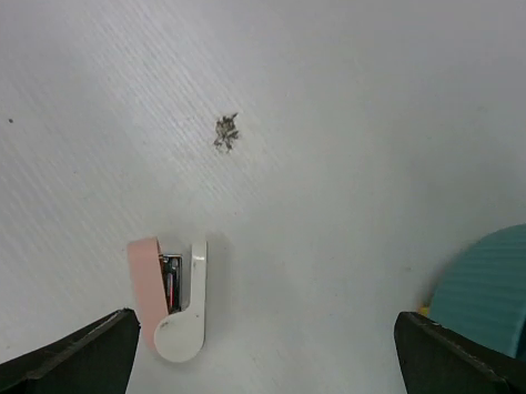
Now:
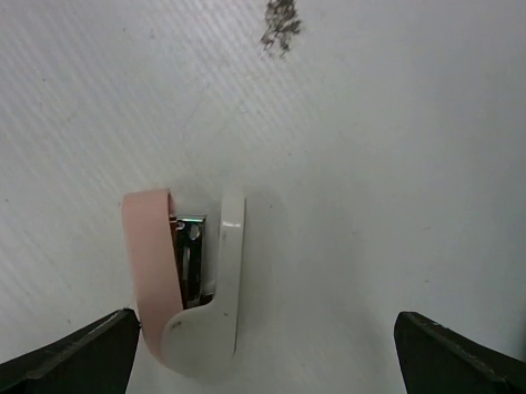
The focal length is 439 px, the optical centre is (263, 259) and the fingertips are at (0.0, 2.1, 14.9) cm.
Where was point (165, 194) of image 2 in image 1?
[155, 240]
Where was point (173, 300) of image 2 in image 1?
[162, 309]
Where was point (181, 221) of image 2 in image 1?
[166, 257]
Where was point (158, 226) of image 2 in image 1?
[150, 261]
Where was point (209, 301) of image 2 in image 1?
[185, 308]
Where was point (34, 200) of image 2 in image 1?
[65, 249]
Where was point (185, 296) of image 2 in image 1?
[170, 307]
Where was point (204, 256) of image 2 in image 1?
[181, 280]
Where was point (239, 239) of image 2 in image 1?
[204, 267]
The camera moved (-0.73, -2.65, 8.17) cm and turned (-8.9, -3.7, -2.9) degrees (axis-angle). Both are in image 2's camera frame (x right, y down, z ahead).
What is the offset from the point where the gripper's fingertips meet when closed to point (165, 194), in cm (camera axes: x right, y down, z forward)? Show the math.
Match in image 1: (155, 240)
Lens distortion: small
Corrected for the turn = (155, 240) rotated by (8.9, 3.7, 2.9) degrees = (186, 167)
Disparity in y = 167 - 194 = -27 px
Pixels from centre = 167 - 259 = -92 px
Depth = (focal length * move down - pixels from centre * move ahead) / disparity = (439 * (-2.65) - (-92) * 8.17) / (-27) = (-1163.35 - (-751.64)) / (-27) = -411.71 / (-27) = 15.2 cm
Right of the camera = (x - centre x) * depth / focal length = (165 - 263) * 15.2 / 439 = -3.4 cm
Down from the camera = (y - centre y) * depth / focal length = (194 - 259) * 15.2 / 439 = -2.3 cm
Offset = (right, down, depth) - fingertips = (-3.4, -2.3, 15.2) - (0.0, 2.1, 14.9) = (-3.4, -4.4, 0.3) cm
Would closing now pinch that exact spot? no
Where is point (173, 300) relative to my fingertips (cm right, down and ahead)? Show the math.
Match in image 1: (162, 309)
Lens distortion: small
Corrected for the turn = (162, 309) rotated by (8.9, 3.7, 2.9) degrees = (191, 236)
Disparity in y = 236 - 300 = -64 px
Pixels from centre = 236 - 259 = -23 px
Depth = (focal length * move down - pixels from centre * move ahead) / disparity = (439 * (-2.65) - (-23) * 8.17) / (-64) = (-1163.35 - (-187.91)) / (-64) = -975.44 / (-64) = 15.2 cm
Right of the camera = (x - centre x) * depth / focal length = (173 - 263) * 15.2 / 439 = -3.1 cm
Down from the camera = (y - centre y) * depth / focal length = (300 - 259) * 15.2 / 439 = 1.4 cm
Offset = (right, down, depth) - fingertips = (-3.1, 1.4, 15.2) - (0.0, 2.1, 14.9) = (-3.1, -0.7, 0.3) cm
Would closing now pinch that exact spot? maybe
